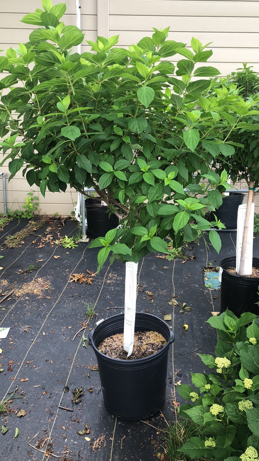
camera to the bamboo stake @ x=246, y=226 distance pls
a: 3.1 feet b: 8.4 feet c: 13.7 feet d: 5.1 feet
b: 8.4 feet
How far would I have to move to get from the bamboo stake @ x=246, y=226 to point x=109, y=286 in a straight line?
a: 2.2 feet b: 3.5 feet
b: 3.5 feet
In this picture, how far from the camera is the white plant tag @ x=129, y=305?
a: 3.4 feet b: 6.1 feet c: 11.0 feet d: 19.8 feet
b: 6.1 feet
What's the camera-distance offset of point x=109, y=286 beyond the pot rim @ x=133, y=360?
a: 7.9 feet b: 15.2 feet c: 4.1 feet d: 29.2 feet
c: 4.1 feet
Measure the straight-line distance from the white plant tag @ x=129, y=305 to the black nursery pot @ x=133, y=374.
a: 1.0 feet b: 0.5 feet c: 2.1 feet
a: 1.0 feet
